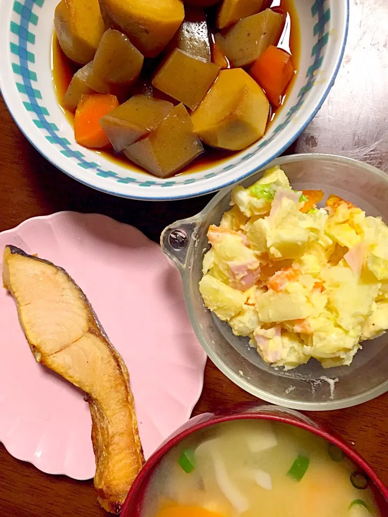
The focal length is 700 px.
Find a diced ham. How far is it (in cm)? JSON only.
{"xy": [269, 343], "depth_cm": 40.1}
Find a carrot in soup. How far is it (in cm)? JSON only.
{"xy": [273, 73], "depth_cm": 40.2}
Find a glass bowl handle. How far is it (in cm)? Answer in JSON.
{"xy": [180, 239], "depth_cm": 41.0}
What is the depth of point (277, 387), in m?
0.432
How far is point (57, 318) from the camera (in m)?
0.455
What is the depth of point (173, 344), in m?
0.452
